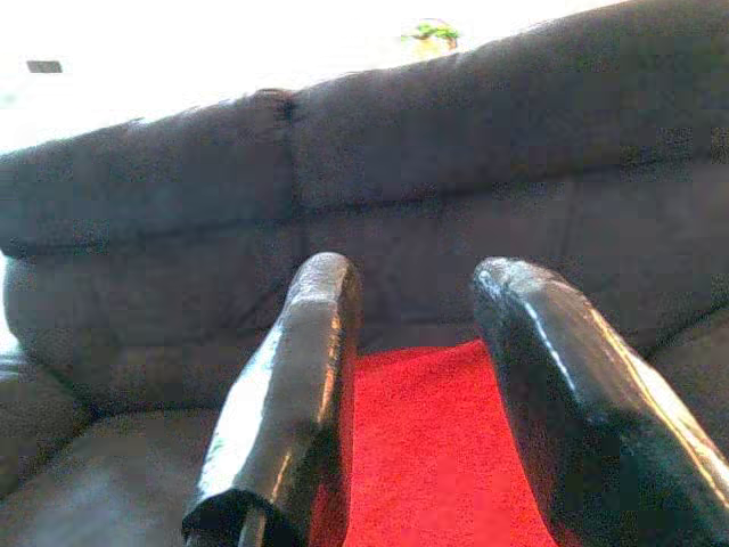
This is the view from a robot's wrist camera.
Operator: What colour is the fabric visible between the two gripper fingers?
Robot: Bright red
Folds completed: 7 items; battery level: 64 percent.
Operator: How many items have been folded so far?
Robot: Seven items have been folded so far.
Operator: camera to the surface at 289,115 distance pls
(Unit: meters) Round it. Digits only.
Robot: 0.68
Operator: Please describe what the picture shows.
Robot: Two shiny black gripper fingers extend over a bright piece of fabric, with a large dark upholstered couch behind them and a strongly lit background above.
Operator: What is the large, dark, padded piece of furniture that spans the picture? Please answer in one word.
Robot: Sofa
